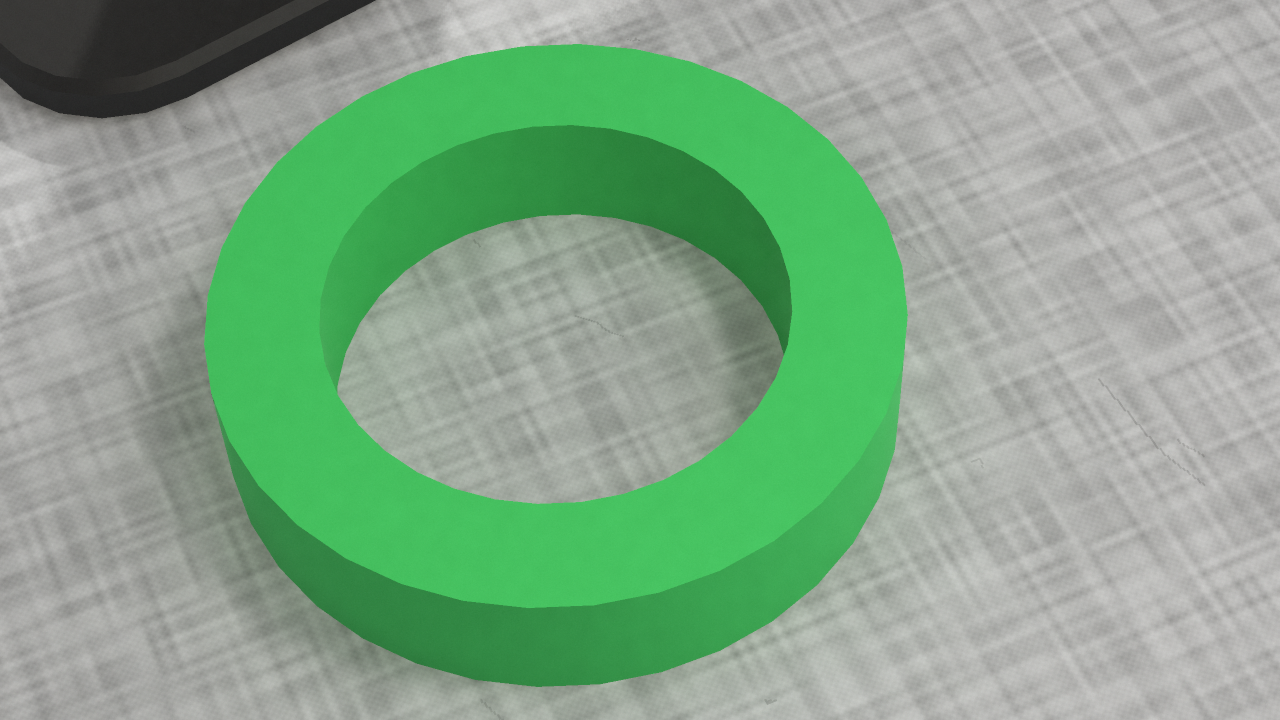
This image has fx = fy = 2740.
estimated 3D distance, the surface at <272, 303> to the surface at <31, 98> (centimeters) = 8.4
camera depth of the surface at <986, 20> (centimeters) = 50.6
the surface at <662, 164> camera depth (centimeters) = 46.4
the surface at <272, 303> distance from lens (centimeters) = 44.2
